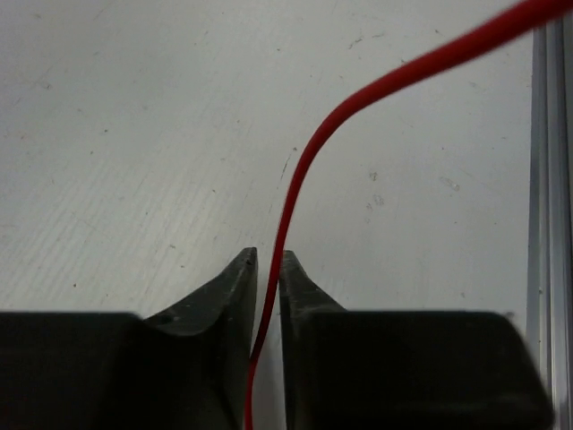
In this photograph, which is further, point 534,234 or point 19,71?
point 534,234

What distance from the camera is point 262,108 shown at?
204 mm

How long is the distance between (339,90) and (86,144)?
0.150 metres

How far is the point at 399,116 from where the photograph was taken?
0.744ft

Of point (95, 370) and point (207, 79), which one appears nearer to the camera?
point (95, 370)

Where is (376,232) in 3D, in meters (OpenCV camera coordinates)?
(0.053, 0.008, 0.192)

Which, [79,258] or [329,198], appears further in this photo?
[329,198]

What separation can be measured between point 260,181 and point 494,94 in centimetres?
19.7

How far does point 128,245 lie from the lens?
160 millimetres

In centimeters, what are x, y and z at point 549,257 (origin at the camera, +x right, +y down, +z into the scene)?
(16.8, 2.4, 21.7)

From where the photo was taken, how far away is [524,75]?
0.273 m

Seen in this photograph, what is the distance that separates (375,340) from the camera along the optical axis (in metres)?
0.033

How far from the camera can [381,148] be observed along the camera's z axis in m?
0.214

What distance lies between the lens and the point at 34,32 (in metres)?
0.188

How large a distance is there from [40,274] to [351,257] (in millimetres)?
143

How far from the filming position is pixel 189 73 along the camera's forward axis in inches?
7.92

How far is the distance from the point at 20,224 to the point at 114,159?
4.9 centimetres

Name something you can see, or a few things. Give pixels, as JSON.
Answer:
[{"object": "thin red cable", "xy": [358, 98]}]
